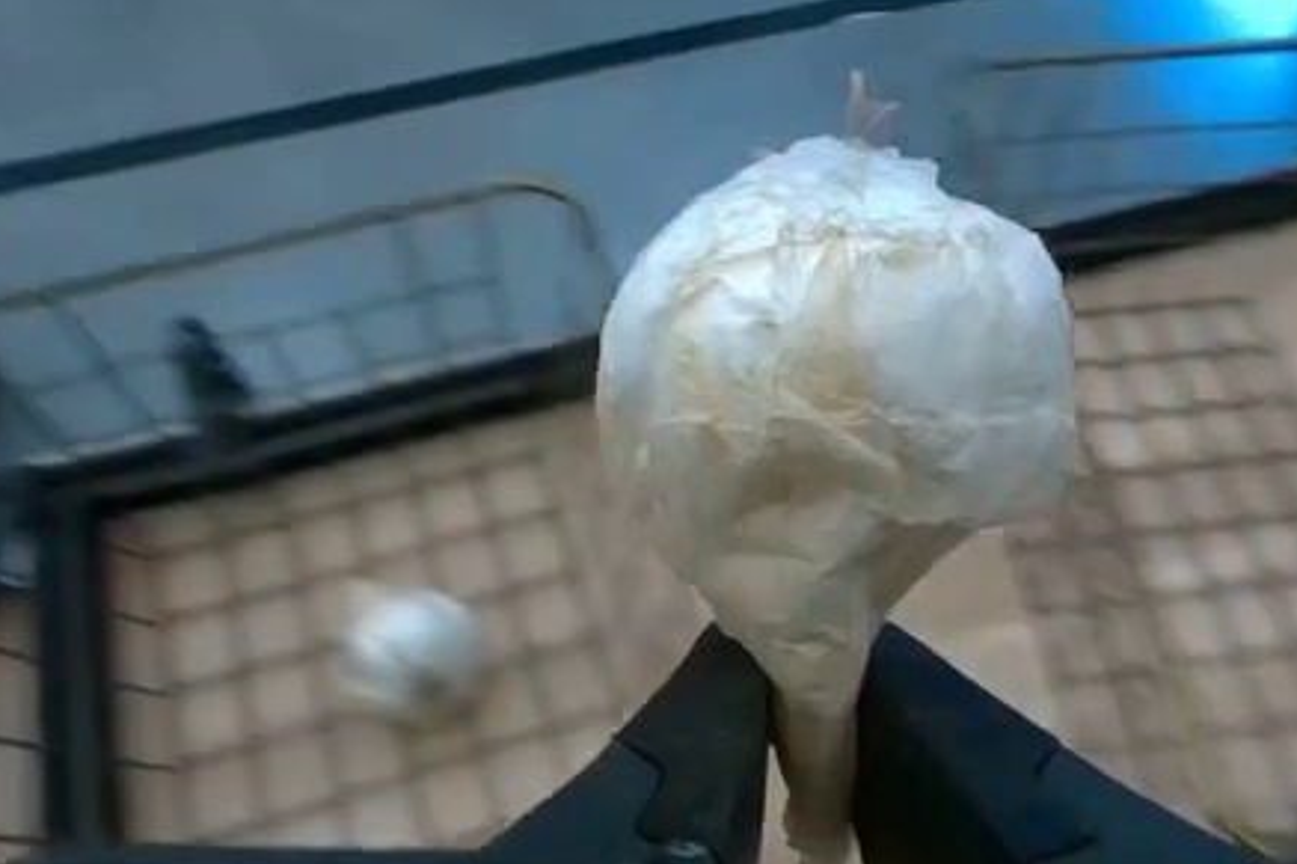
need width of the white bulb near x=414, y=636
Report lengths in m. 0.052
How far off is the white bulb near x=414, y=636 from whoever took this picture? Report lengths in m. 0.357
